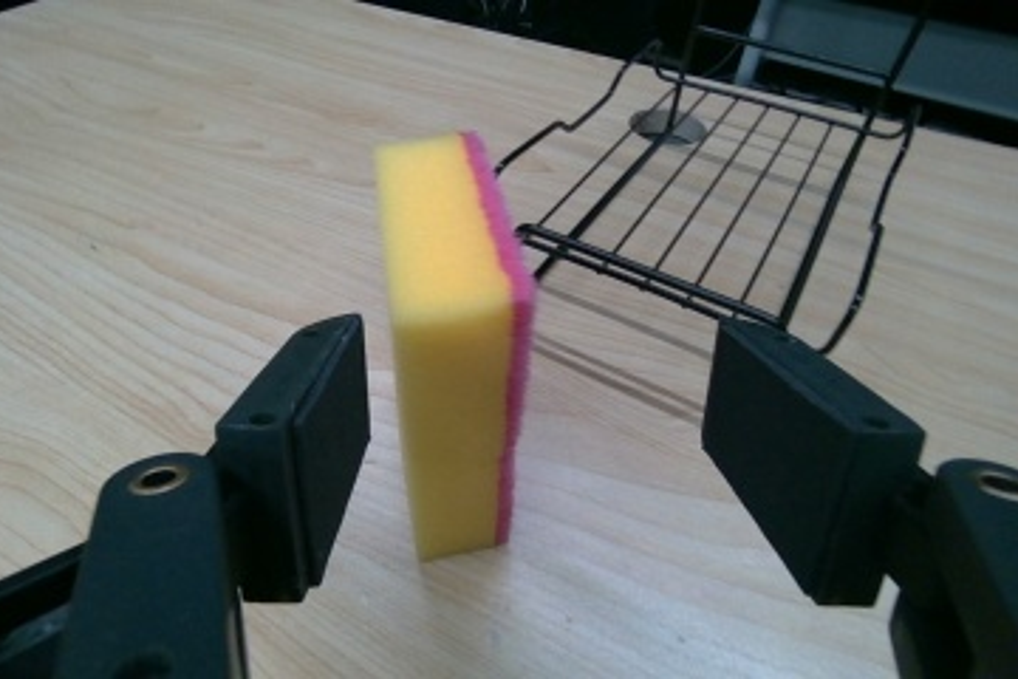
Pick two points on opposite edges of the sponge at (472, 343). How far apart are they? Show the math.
Actual span ≈ 2.8 cm
Edges: (395, 350), (531, 338)
Span in the image = sqrt((531 - 395)^2 + (350 - 338)^2) = 137 px
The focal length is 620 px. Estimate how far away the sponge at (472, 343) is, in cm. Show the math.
Depth = focal length * actual span / span in the image = 620 * 2.8 / 137 = 12.7 cm
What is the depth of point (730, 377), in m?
0.094
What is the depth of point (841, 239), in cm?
31.8
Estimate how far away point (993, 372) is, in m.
0.257
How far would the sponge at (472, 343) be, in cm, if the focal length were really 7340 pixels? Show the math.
Depth = focal length * actual span / span in the image = 7340 * 2.8 / 137 = 150.0 cm
